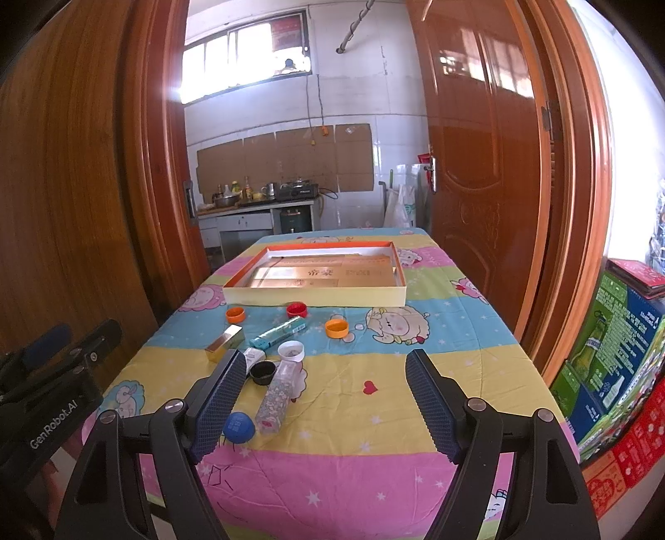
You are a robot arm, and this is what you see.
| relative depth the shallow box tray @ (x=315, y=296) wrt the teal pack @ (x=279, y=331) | 6.0 centimeters. |
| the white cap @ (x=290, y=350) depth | 30.0 centimeters. |
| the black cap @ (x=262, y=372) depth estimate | 26.8 centimeters. |
